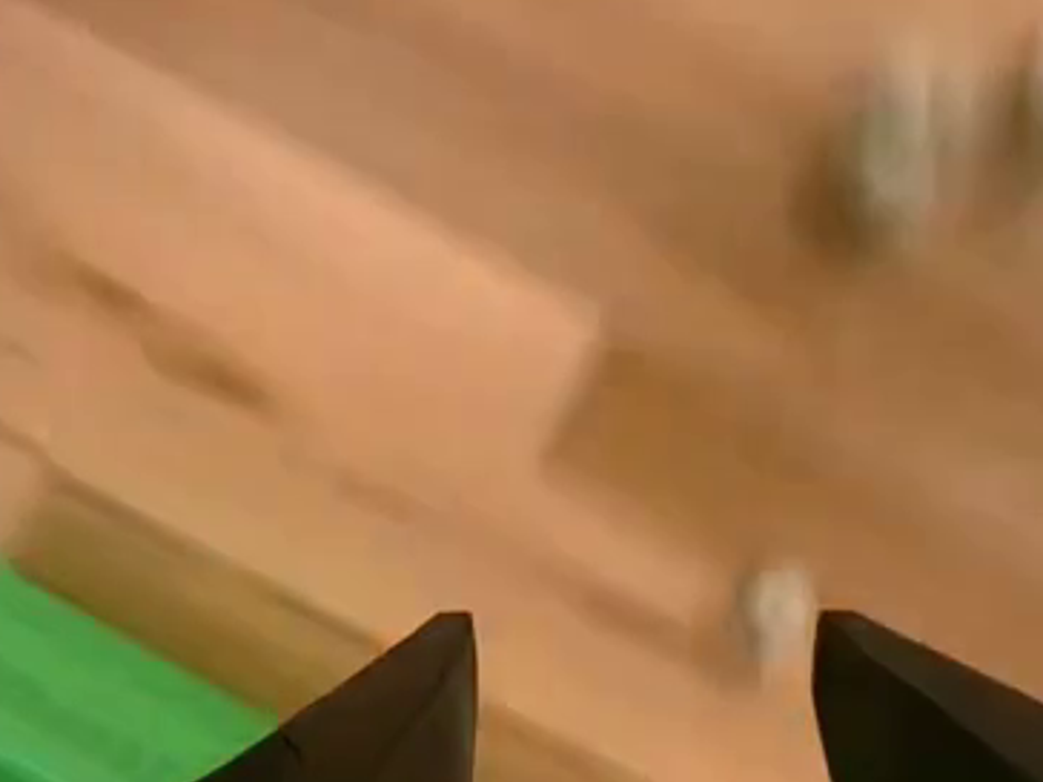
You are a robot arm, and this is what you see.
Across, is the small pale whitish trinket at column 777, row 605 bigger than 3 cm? No.
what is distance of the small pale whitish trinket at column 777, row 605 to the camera About 18.5 cm.
